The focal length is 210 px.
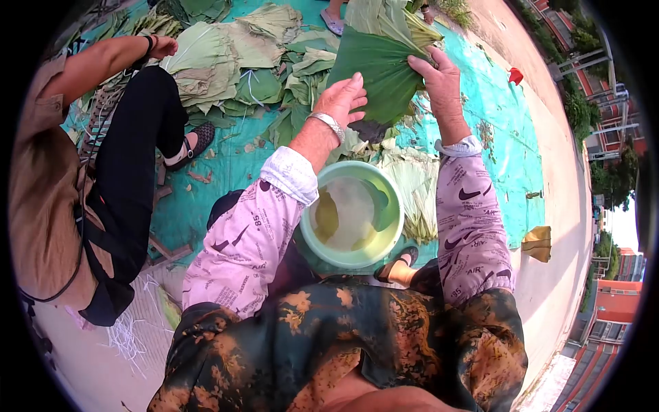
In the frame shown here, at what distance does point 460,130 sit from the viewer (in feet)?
0.820

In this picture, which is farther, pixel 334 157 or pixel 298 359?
pixel 334 157

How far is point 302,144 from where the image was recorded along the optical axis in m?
0.258

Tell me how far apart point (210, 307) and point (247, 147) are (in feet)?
2.049

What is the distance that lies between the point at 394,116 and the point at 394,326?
355mm

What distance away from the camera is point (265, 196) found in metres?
0.251

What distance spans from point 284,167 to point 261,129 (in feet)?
1.821

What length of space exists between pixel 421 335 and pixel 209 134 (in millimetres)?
807

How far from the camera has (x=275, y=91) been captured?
2.228 feet

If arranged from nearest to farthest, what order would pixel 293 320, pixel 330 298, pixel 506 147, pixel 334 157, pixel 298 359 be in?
pixel 298 359
pixel 293 320
pixel 330 298
pixel 334 157
pixel 506 147

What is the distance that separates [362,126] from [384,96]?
0.108 metres

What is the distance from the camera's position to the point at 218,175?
660 millimetres

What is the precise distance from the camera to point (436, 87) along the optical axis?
239 mm

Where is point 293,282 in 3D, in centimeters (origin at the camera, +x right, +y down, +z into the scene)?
(-7.2, 15.2, 39.2)

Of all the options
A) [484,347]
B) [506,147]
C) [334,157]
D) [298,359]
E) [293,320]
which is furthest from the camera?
[506,147]

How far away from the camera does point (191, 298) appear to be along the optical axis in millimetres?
186

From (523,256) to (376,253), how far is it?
149.5 centimetres

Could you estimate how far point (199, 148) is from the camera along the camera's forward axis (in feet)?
2.034

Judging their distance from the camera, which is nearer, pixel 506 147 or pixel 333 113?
pixel 333 113

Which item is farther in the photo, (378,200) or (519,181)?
(519,181)

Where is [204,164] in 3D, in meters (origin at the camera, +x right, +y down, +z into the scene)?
(-0.455, -0.144, 0.650)

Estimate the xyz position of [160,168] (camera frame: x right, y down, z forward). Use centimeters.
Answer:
(-62.2, -13.4, 57.8)

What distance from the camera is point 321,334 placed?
0.212 metres
